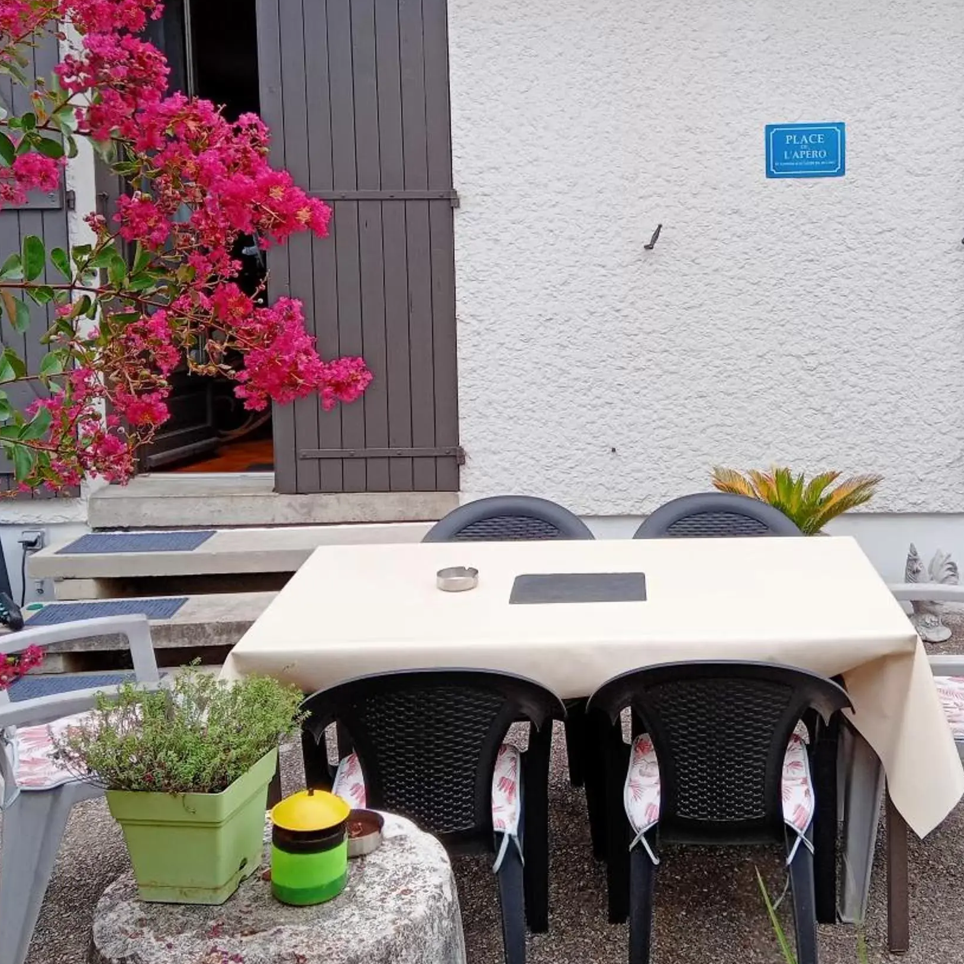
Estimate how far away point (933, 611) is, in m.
4.77
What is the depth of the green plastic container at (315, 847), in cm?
182.2
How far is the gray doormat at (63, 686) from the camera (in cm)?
335.2
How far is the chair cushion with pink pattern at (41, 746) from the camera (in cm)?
270.0
